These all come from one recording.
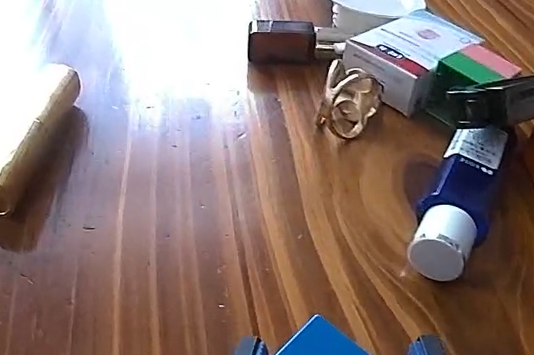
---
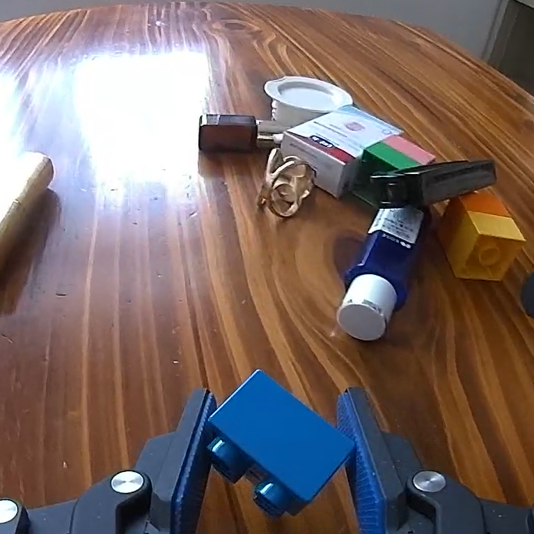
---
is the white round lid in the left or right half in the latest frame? right
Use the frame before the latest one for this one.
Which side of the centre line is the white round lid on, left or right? right
